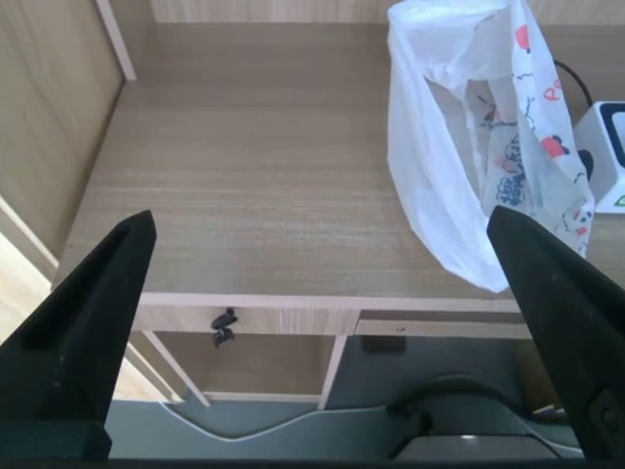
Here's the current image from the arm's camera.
the surface at [370, 154] distance from the surface at [555, 38] - 38.9 cm.
point-to-point distance the surface at [270, 308]–the surface at [275, 308] - 0.6 cm.
Euclidean distance the surface at [621, 196] to the surface at [103, 48] - 60.3 cm.
the surface at [370, 154]/the surface at [555, 38] farther from lens - The surface at [555, 38].
